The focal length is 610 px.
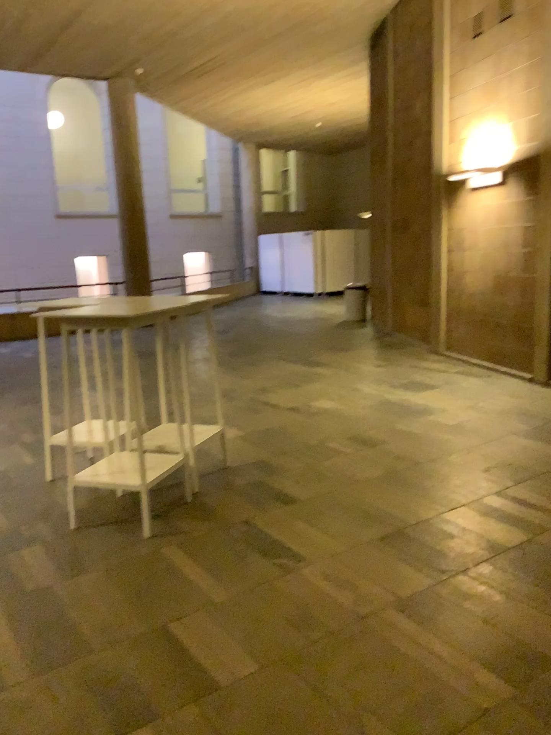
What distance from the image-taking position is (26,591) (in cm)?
271

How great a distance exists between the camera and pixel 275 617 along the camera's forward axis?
96.0 inches

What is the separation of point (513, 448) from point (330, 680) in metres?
2.73

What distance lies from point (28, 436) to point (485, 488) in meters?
3.48

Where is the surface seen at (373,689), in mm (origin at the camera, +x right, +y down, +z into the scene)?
(329, 1097, 2027)

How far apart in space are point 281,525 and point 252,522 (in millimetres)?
161

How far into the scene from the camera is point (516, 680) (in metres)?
2.04

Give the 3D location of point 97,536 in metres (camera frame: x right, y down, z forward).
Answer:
(-0.93, 0.93, 3.20)

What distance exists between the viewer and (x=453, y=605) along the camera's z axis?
246cm

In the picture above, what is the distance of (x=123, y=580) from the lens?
276 cm

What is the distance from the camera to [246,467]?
4.13 m

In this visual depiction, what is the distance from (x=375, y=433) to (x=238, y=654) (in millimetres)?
2719

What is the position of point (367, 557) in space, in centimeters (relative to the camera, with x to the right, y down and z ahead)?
(44, 94, 289)

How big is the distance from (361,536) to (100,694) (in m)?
1.49

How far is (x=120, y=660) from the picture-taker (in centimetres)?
221

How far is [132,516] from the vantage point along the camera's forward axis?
345 cm

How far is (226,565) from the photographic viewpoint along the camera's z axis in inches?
112
